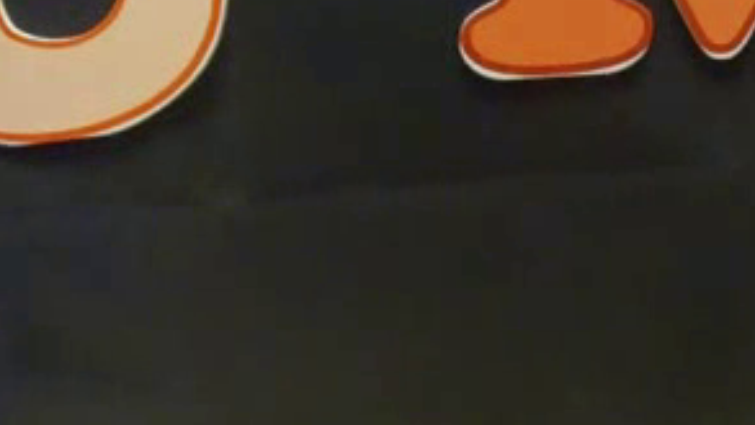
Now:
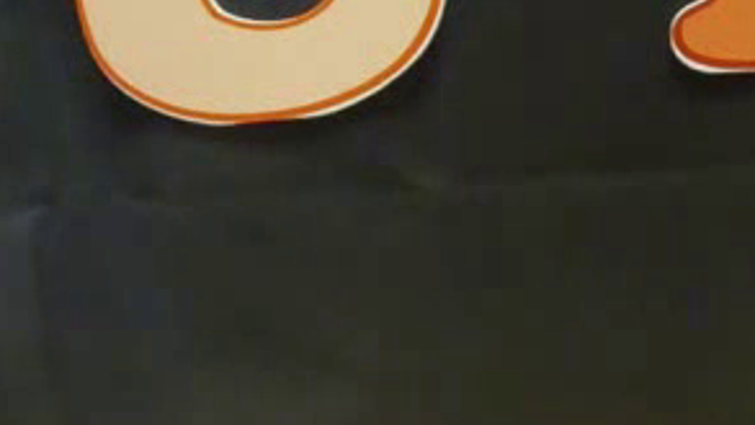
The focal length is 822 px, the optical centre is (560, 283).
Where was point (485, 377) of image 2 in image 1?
[292, 398]
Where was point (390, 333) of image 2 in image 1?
[193, 354]
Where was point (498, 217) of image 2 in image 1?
[290, 234]
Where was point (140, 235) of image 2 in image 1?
out of view
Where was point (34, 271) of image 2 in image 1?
out of view
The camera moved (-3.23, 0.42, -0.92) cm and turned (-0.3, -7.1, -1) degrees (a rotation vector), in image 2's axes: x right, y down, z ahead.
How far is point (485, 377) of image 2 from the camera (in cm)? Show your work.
Same point in image 1: (292, 398)
Lens distortion: too large to triangulate
Depth by eye ≈ 29.0 cm
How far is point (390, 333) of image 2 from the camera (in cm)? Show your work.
Same point in image 1: (193, 354)
Lens distortion: too large to triangulate
Depth by eye ≈ 27.9 cm
